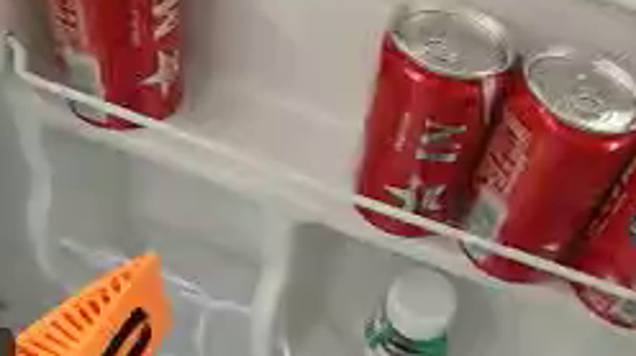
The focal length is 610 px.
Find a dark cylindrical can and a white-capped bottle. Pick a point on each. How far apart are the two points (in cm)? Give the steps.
Dark cylindrical can: at (447, 55), depth ≈ 25.0 cm
White-capped bottle: at (406, 331), depth ≈ 35.7 cm
Difference across the image ≈ 14.8 cm
Depth difference = 35.7 - 25.0 = 10.7 cm
Total distance = √(difference across the image² + depth difference²) = √(14.8² + 10.7²) = 18.3 cm
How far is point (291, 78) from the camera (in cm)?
32.9
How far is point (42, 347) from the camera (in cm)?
13.4
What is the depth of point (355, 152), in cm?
32.5
